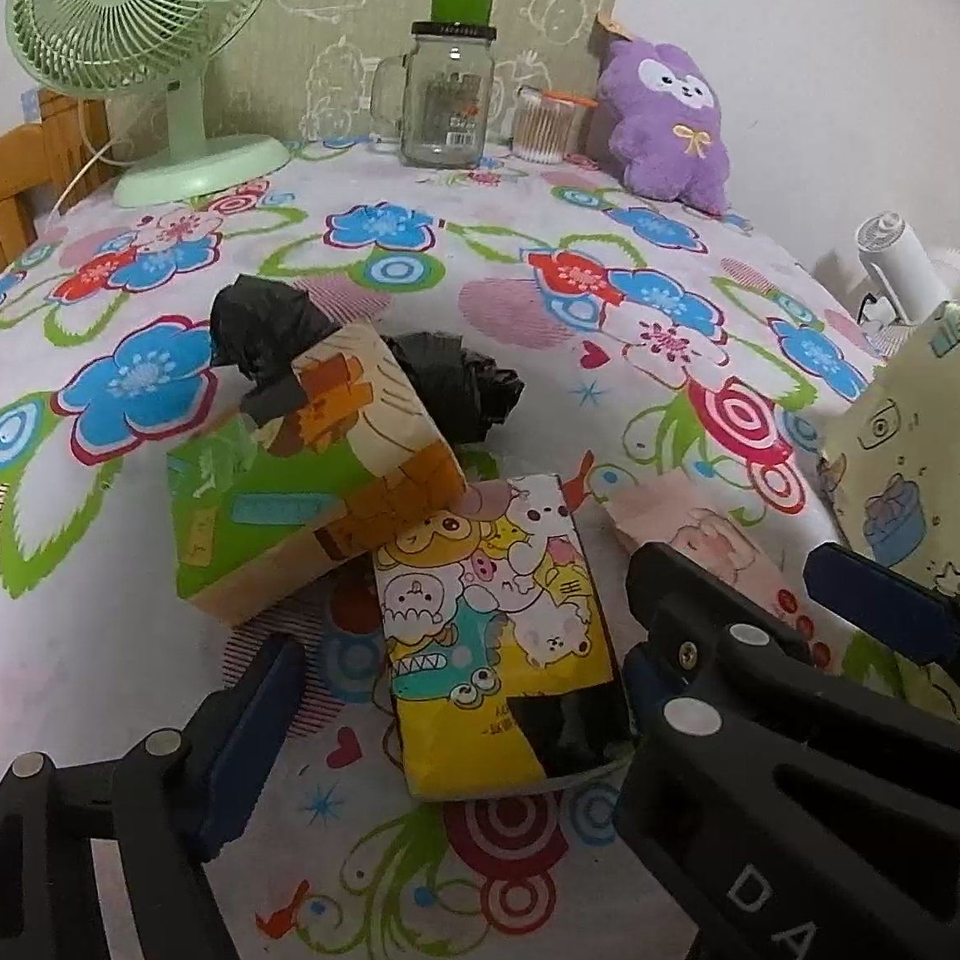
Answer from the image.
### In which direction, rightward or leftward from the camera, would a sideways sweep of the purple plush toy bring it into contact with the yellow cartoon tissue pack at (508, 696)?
Leftward.

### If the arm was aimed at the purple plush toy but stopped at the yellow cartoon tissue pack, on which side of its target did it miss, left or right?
Left.

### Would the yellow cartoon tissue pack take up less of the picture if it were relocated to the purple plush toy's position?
Yes.

